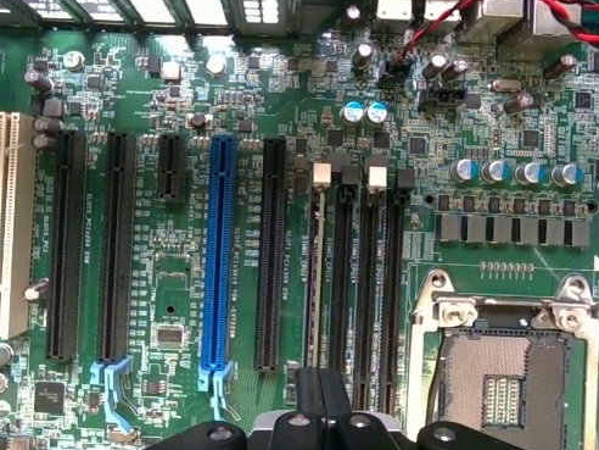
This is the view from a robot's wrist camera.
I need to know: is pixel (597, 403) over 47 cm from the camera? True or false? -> false
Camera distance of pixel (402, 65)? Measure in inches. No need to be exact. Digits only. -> 7
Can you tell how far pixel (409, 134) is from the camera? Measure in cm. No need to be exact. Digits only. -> 20
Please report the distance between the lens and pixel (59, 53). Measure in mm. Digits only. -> 189
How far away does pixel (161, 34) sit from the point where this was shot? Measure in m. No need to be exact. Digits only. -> 0.19
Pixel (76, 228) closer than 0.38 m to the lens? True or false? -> true
